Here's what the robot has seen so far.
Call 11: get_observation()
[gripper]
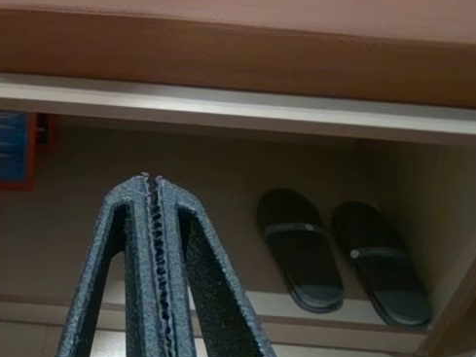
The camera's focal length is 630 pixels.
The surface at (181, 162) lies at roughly 1.28 m from the camera.
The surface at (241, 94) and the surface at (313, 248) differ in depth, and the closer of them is the surface at (241, 94).
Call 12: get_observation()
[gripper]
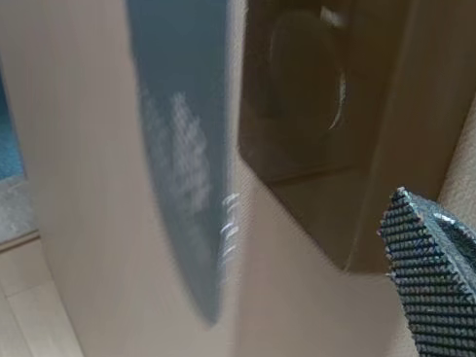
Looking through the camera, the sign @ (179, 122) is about 0.32 m away.
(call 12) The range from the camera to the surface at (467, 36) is 0.14 m.
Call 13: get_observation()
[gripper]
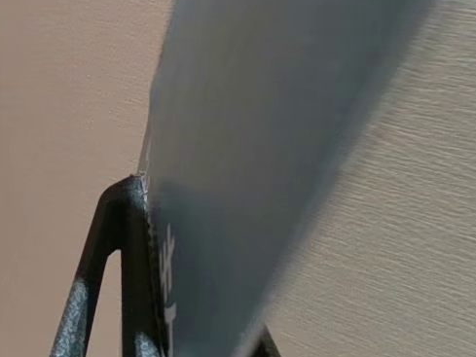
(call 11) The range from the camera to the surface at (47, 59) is 0.76 m.
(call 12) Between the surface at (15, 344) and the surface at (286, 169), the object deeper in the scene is the surface at (15, 344).
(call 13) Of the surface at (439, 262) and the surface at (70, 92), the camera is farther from the surface at (70, 92).
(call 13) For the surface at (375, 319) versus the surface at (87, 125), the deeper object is the surface at (87, 125).
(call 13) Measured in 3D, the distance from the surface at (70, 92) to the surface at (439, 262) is 0.13 m.
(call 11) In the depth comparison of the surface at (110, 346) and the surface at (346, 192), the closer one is the surface at (110, 346).
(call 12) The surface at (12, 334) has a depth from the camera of 1.17 m.
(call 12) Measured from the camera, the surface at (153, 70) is 0.34 m away.
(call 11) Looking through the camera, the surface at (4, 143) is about 1.10 m away.
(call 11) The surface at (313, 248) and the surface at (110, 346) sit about 0.38 m from each other.
